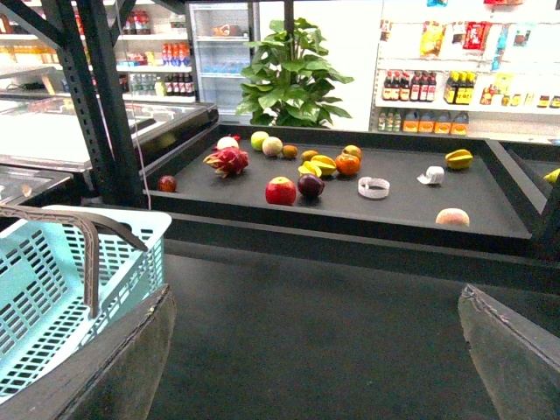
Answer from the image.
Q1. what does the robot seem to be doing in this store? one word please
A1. shopping

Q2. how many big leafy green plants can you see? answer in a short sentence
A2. there is one big leafy green plant.

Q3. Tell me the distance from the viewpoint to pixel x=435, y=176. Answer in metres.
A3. 1.162

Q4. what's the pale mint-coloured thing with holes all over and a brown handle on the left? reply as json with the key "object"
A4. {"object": "basket"}

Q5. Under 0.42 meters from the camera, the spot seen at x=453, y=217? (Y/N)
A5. N

